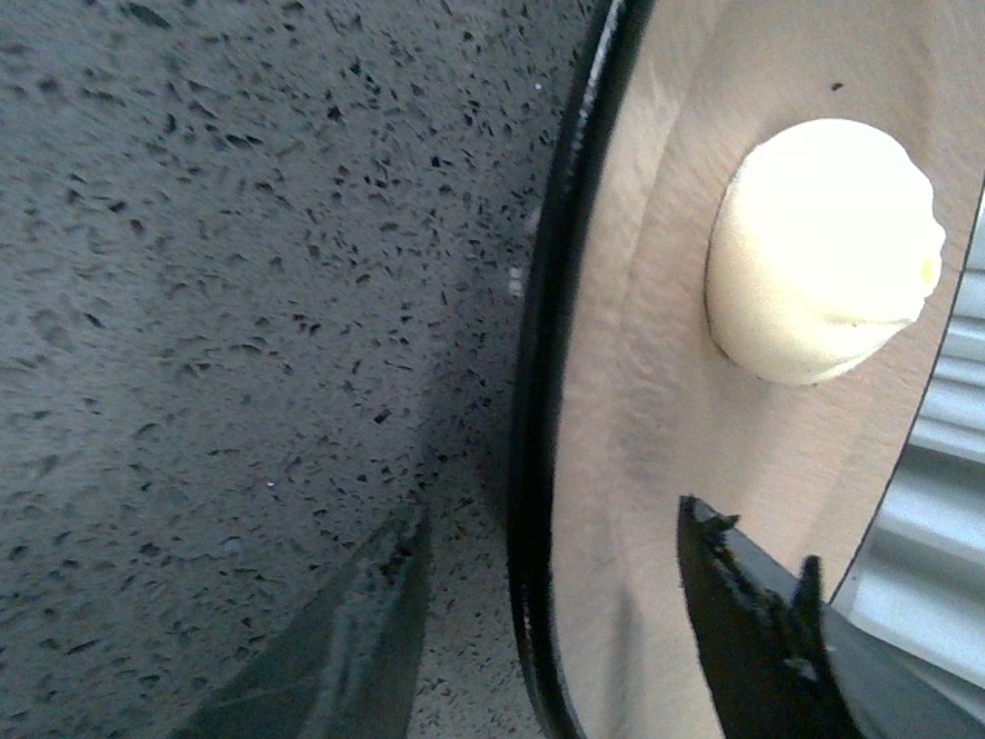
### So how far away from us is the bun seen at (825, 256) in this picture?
11.6 cm, roughly.

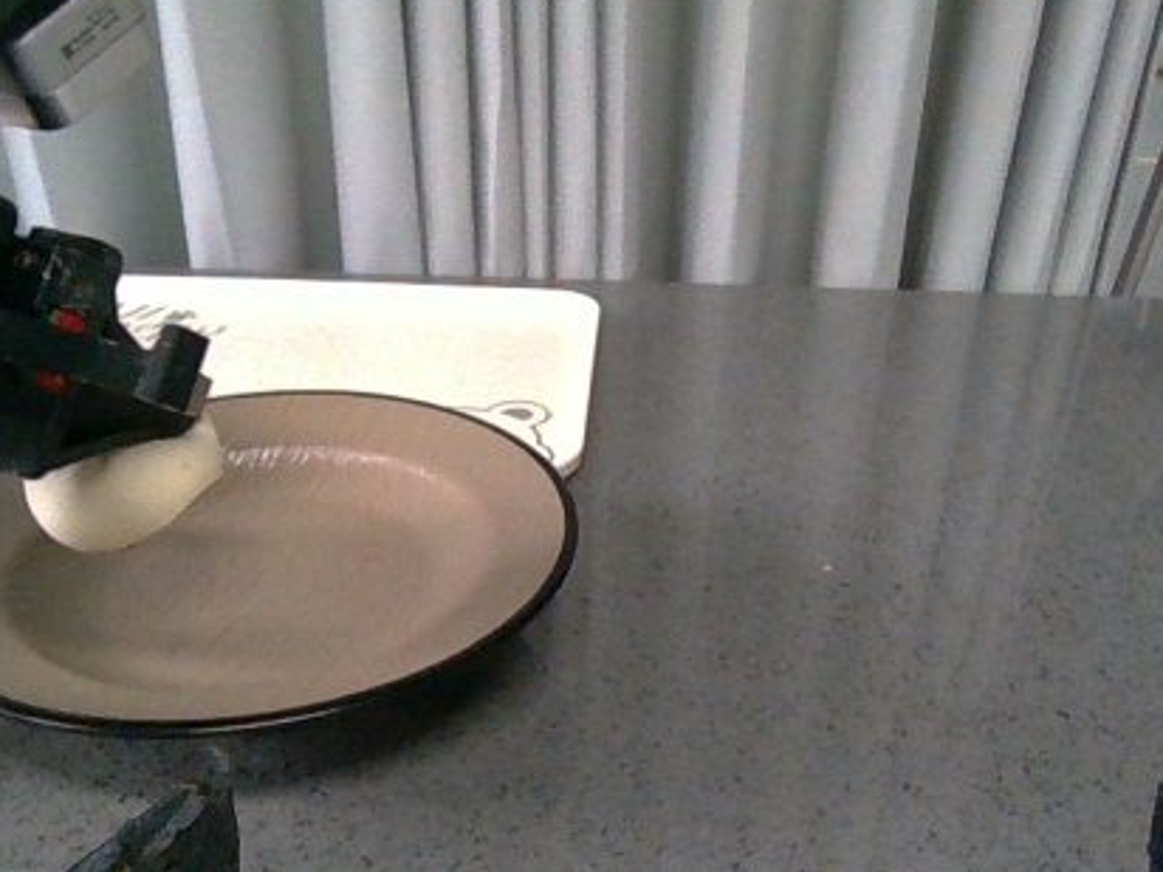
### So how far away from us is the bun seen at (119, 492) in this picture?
35.2 cm, roughly.

